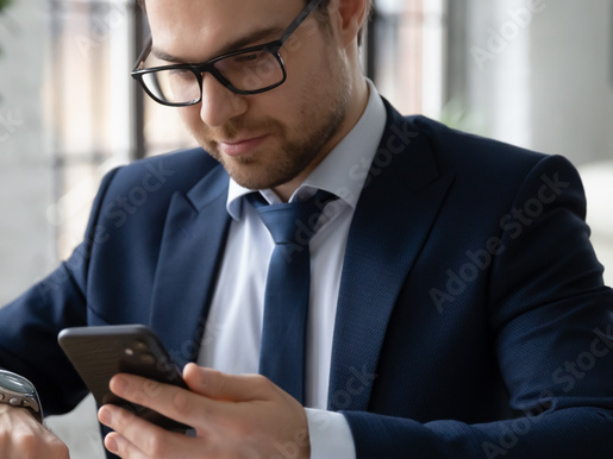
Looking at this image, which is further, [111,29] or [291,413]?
[111,29]

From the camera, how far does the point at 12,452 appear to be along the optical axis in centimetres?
109

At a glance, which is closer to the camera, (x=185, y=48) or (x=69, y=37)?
(x=185, y=48)

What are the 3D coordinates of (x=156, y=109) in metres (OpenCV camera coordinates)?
(-0.58, -0.47, 4.17)

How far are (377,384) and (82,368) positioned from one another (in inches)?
18.4

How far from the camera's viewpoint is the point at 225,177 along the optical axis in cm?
155

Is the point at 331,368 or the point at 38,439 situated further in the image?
the point at 331,368

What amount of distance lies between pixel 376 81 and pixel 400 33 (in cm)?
35

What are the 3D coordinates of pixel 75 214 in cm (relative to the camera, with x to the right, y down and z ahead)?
(-83, -5, 385)

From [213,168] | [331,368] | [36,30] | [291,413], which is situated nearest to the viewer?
[291,413]

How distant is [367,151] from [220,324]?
31cm

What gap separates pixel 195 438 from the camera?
94cm

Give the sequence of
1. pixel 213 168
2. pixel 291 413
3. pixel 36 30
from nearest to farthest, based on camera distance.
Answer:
pixel 291 413, pixel 213 168, pixel 36 30

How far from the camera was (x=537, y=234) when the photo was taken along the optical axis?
4.31 feet

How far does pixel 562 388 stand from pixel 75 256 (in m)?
0.77

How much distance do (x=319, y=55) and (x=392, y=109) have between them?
0.58 ft

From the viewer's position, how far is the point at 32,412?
48.3 inches

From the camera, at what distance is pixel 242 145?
4.49ft

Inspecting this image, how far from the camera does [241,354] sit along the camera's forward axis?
1.46m

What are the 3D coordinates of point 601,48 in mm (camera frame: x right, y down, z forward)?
(1682, -1040, 6351)

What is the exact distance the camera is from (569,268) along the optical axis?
4.23ft

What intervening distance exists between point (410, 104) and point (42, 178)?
290 centimetres

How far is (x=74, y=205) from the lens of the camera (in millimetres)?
3850
